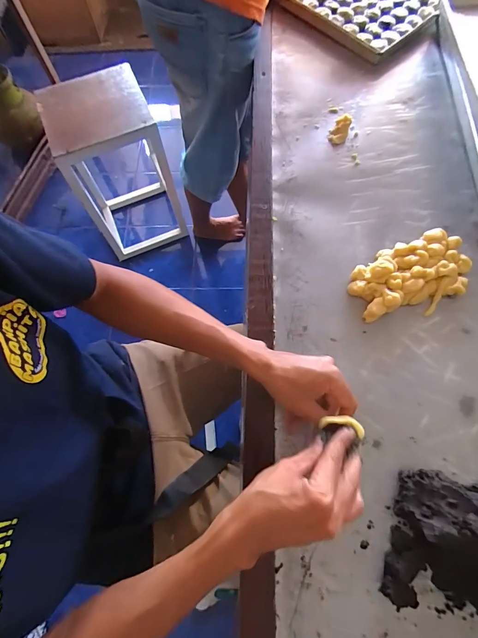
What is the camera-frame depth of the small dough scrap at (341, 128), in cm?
60.9
